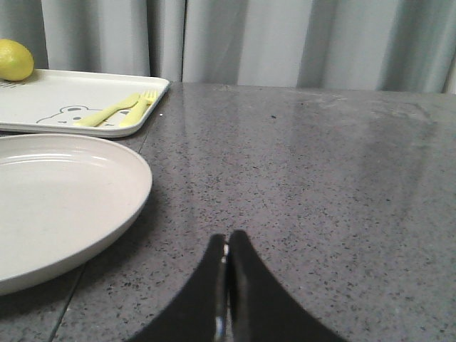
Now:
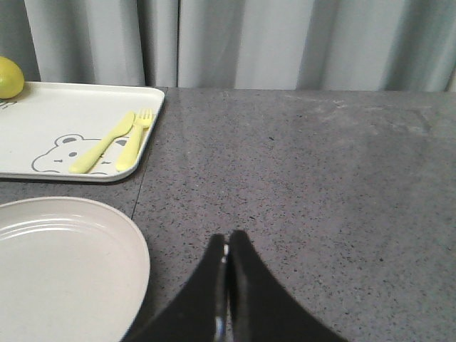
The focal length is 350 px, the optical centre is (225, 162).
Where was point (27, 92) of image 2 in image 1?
[35, 78]
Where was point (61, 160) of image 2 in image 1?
[65, 121]
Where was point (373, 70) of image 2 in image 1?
[371, 71]
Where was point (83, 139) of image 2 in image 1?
[88, 109]
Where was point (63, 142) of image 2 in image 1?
[68, 110]
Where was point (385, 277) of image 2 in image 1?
[393, 212]
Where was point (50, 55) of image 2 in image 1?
[61, 46]
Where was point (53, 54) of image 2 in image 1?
[63, 46]
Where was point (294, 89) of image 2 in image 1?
[295, 86]
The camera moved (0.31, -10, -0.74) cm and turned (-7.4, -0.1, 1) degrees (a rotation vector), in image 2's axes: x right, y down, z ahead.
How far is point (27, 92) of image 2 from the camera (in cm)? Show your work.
Match in image 1: (35, 78)
Lens distortion: small
Corrected for the turn = (35, 78) rotated by (7.4, 0.1, -1) degrees = (26, 32)
Shift in y = 32 - 92 = -60 px
Pixels from centre = 32 - 162 = -130 px
Depth = (focal length * move down - pixels from centre * move ahead) / shift = (350 * (-10) - (-130) * (-0.74)) / (-60) = (-3500 - 96.2) / (-60) = -3596.2 / (-60) = 59.9 cm
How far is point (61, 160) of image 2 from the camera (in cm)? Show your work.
Match in image 1: (65, 121)
Lens distortion: small
Corrected for the turn = (65, 121) rotated by (7.4, 0.1, -1) degrees = (61, 77)
Shift in y = 77 - 160 = -83 px
Pixels from centre = 77 - 162 = -85 px
Depth = (focal length * move down - pixels from centre * move ahead) / shift = (350 * (-10) - (-85) * (-0.74)) / (-83) = (-3500 - 62.9) / (-83) = -3562.9 / (-83) = 42.9 cm
